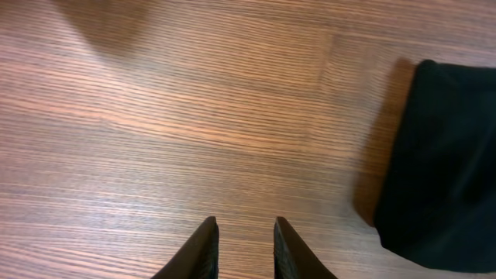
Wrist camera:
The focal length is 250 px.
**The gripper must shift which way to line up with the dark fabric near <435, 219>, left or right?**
Hmm, right.

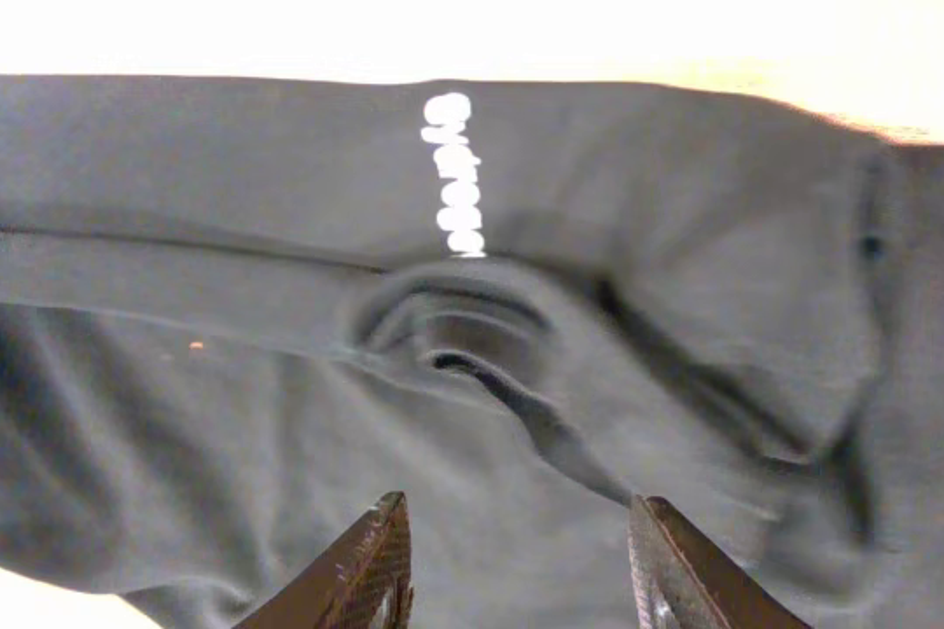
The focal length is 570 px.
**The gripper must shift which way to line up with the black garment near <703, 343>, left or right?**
Hmm, right.

